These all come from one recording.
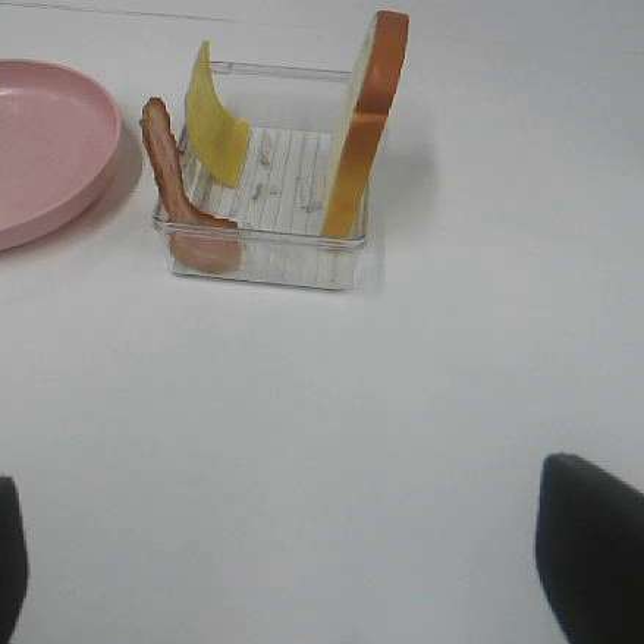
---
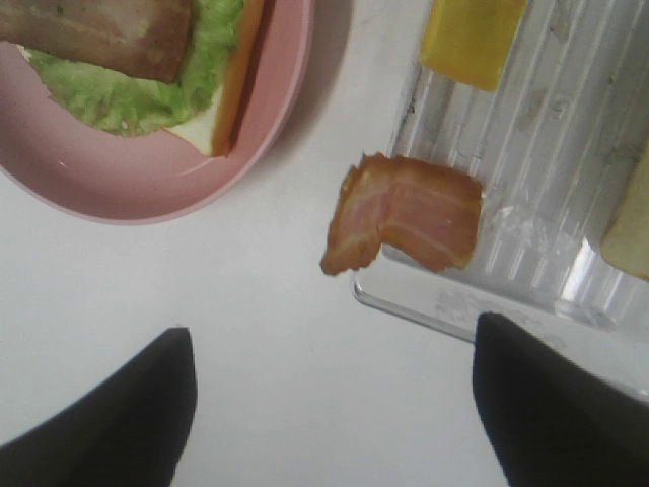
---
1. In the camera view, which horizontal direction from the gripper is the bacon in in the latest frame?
Left.
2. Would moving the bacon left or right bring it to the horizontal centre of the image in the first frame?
Right.
